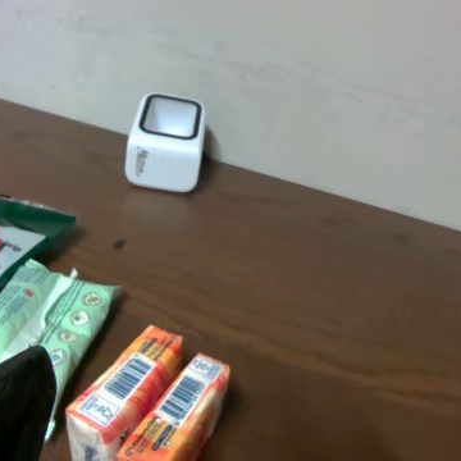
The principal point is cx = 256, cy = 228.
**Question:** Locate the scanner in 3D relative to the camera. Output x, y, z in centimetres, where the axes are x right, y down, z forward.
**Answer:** -10.6, -10.3, 49.0

